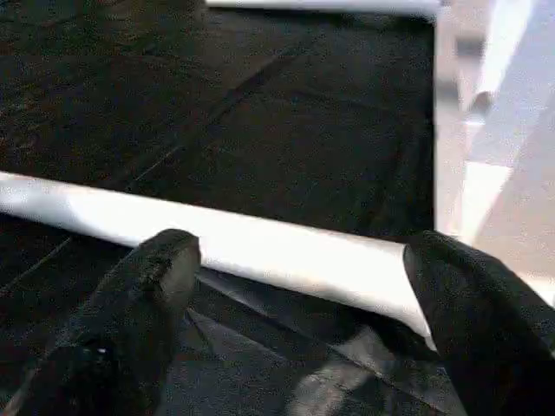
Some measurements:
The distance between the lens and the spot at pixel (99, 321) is 6.1 centimetres.
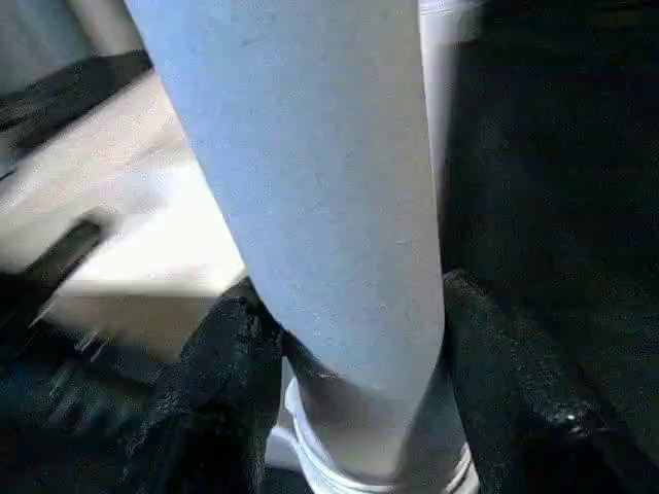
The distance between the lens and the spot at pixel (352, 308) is 7.2 centimetres.
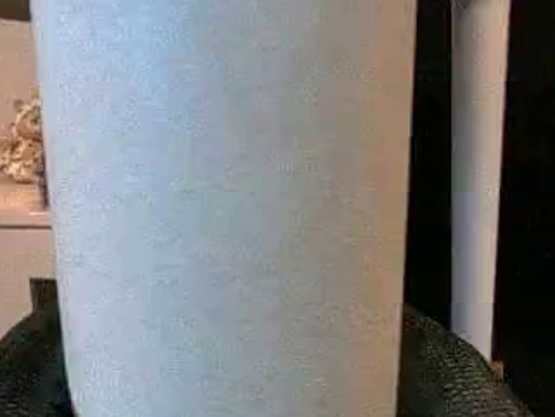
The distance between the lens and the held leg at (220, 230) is 6.3 centimetres.
